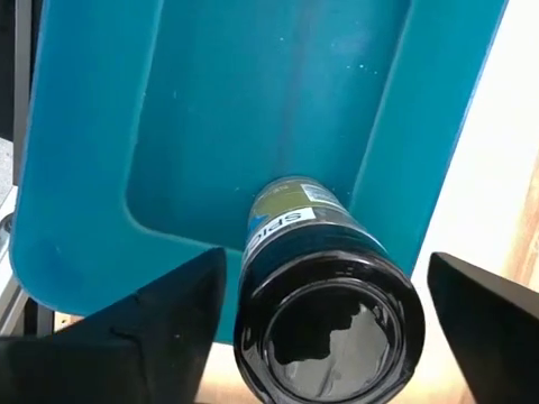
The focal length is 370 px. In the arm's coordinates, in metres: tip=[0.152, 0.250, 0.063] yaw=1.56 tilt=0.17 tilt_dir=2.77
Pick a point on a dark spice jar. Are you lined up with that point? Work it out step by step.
Dark spice jar: pixel (329, 338)
Where the gripper would land: (330, 265)
Error right in the image ≈ -0.005 m
Error up in the image ≈ -0.006 m
Image right, in the arm's axes = (cos(yaw), sin(yaw)) = (cos(1.56), sin(1.56)) = (0.011, 1.000)
Image up, in the arm's axes = (-sin(yaw), cos(yaw)) = (-1.000, 0.011)
Move = error right × image right + error up × image up = -0.005 × (0.011, 1.000) + (-0.006) × (-1.000, 0.011) = (0.006, -0.005) m
New position = tip + move = (0.152, 0.250) + (0.006, -0.005) = (0.158, 0.245) m
Distance to move = √(0.006² + (-0.005)²) = 0.008 m
Lined up (within 0.02 m)? 0.008 < 0.02, so yes
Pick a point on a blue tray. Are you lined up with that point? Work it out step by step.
Blue tray: pixel (207, 97)
Where the gripper would land: (330, 265)
Error right in the image ≈ -0.048 m
Error up in the image ≈ 0.054 m
Image right, in the arm's axes = (cos(yaw), sin(yaw)) = (cos(1.56), sin(1.56)) = (0.011, 1.000)
Image up, in the arm's axes = (-sin(yaw), cos(yaw)) = (-1.000, 0.011)
Move = error right × image right + error up × image up = -0.048 × (0.011, 1.000) + 0.054 × (-1.000, 0.011) = (-0.055, -0.047) m
New position = tip + move = (0.152, 0.250) + (-0.055, -0.047) = (0.097, 0.203) m
Distance to move = √((-0.055)² + (-0.047)²) = 0.072 m
Lined up (within 0.02 m)? 0.072 ≥ 0.02, so no
